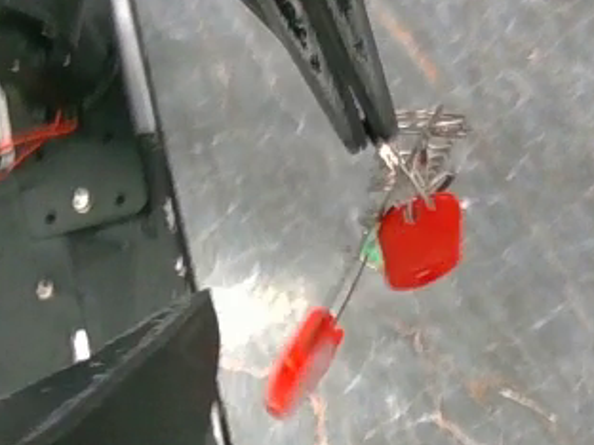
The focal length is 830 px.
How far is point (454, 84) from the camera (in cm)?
50.3
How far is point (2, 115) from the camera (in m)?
0.48
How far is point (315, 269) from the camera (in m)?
0.47
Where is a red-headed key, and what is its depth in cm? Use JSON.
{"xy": [421, 240], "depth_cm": 19.8}
